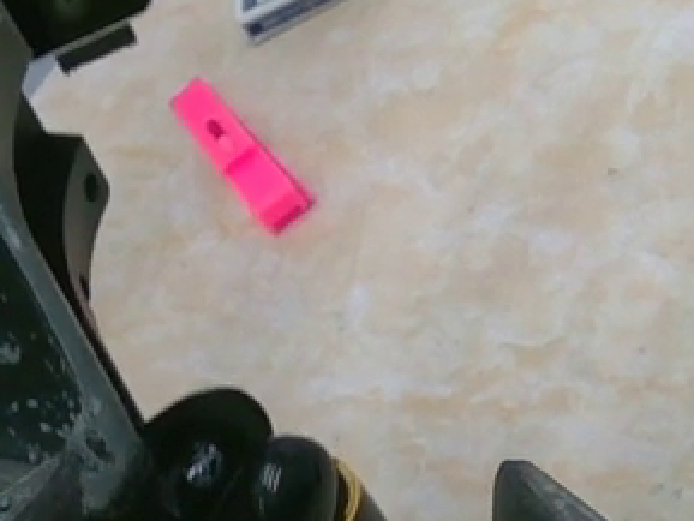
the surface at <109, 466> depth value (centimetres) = 16.5
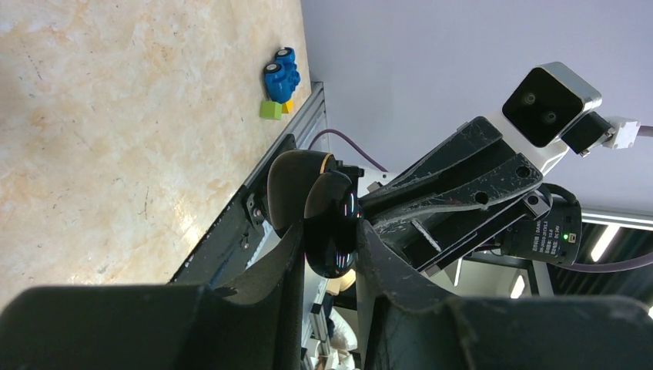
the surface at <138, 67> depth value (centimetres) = 29.8
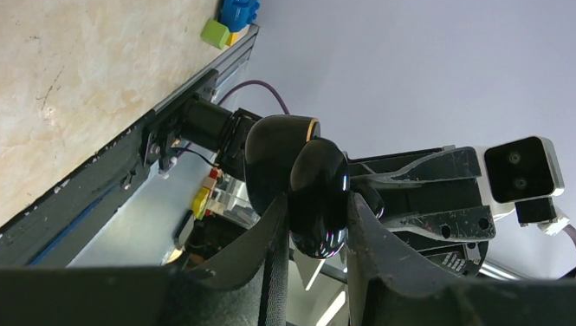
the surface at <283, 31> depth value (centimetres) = 74.3
